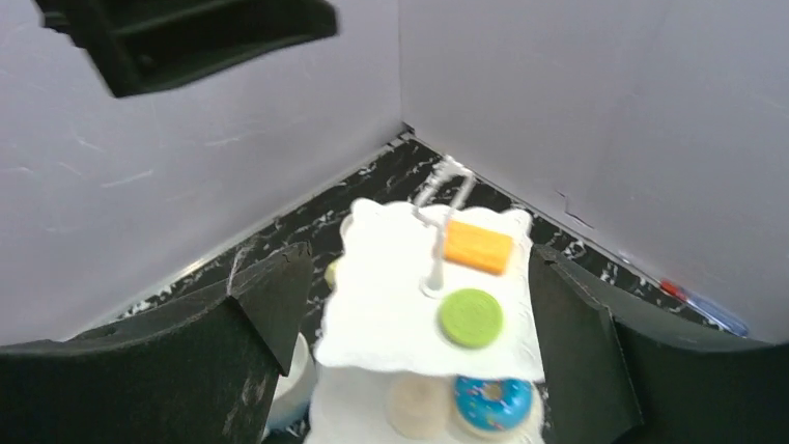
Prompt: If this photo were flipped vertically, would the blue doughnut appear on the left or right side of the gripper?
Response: Right.

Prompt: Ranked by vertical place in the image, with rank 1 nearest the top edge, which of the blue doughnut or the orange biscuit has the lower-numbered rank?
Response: The orange biscuit.

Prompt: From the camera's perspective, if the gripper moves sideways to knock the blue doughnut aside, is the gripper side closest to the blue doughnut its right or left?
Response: Right.

